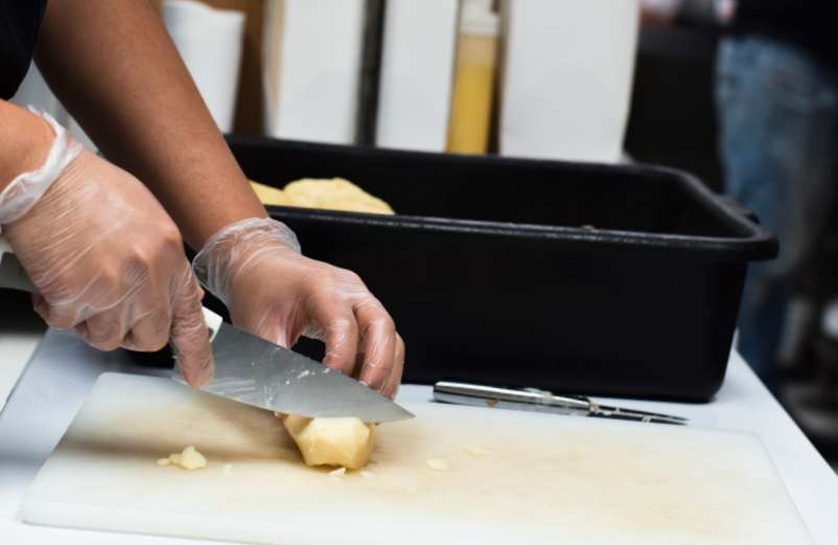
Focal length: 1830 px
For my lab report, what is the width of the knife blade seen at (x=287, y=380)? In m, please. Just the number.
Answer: 0.05
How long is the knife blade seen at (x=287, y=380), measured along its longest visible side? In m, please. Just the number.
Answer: 0.18
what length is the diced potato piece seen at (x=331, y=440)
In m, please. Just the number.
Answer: 0.07
